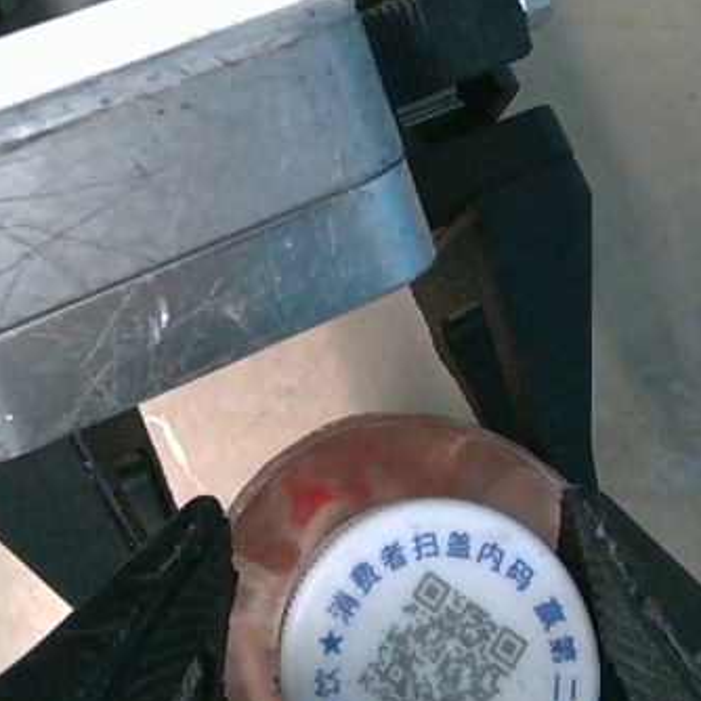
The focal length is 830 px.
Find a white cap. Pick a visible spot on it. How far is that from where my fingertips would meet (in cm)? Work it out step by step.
Where the fingertips would meet: pixel (394, 535), depth: about 9.6 cm
White cap: pixel (435, 636), depth: about 7.5 cm
Ahead = object depth - fingertip depth = 7.5 - 9.6 = -2.1 cm
Right of the fingertips: about 0.3 cm
Down from the fingertips: about 0.2 cm
Straight-line distance = sqrt(ahead^2 + right^2 + down^2) = sqrt((-2.1)^2 + 0.3^2 + 0.2^2) = 2.1 cm
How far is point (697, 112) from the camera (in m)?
0.306
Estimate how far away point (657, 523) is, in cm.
25.5
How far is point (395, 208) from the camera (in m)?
0.065
